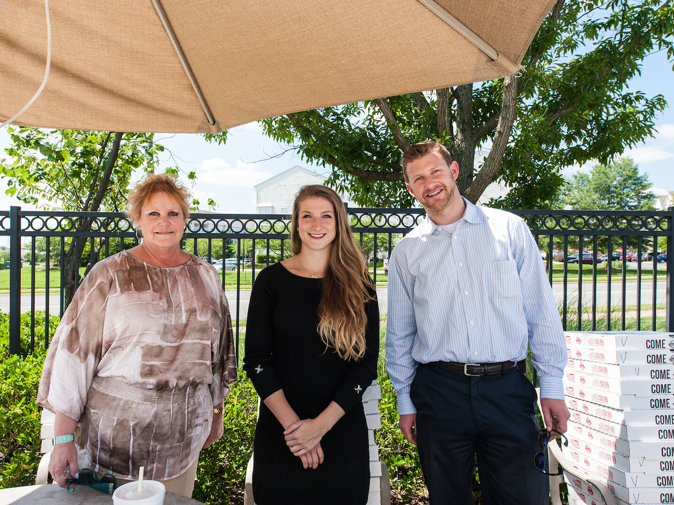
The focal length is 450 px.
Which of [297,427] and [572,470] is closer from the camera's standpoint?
[297,427]

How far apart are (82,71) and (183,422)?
5.36ft

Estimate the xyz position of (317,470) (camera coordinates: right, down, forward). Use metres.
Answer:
(-0.09, 1.02, 2.09)

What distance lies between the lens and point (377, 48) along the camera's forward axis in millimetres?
1755

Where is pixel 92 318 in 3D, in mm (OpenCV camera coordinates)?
(-1063, 288, 1914)

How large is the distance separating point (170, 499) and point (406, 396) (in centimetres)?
129

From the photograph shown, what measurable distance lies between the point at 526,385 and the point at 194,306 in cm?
165

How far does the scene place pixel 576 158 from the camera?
7.13m

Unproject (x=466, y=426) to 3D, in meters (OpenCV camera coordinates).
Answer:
(0.62, 0.83, 2.16)

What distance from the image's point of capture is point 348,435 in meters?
2.17

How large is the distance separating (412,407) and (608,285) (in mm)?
2494

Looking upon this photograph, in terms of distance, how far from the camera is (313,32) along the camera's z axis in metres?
1.73

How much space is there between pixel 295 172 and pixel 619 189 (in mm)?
45061

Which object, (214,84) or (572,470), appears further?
(572,470)

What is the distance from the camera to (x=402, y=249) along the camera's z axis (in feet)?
8.09

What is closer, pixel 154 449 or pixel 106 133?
pixel 154 449

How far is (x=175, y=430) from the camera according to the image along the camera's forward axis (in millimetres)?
1998

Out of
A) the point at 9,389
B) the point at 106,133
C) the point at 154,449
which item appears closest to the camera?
the point at 154,449

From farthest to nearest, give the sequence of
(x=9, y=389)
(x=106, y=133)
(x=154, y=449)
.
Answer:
1. (x=106, y=133)
2. (x=9, y=389)
3. (x=154, y=449)

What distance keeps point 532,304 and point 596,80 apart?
4.90 meters

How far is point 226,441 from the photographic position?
9.66 feet

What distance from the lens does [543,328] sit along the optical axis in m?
2.31

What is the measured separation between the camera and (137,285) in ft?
6.52
